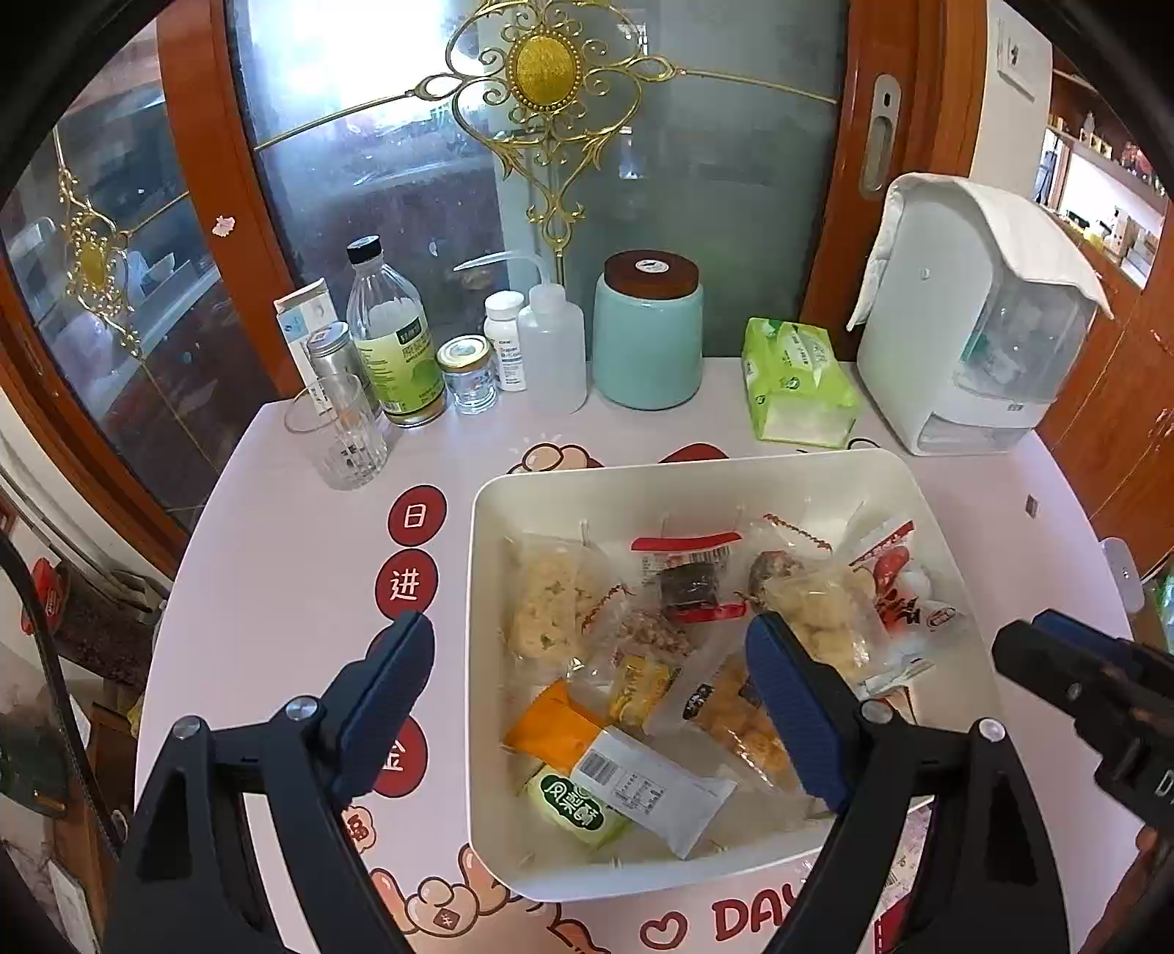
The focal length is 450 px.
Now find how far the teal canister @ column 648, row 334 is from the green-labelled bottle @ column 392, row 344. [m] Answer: 0.229
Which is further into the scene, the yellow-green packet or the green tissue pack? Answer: green tissue pack
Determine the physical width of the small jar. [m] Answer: 0.051
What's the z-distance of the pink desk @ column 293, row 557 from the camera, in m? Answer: 0.356
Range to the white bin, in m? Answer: 0.258
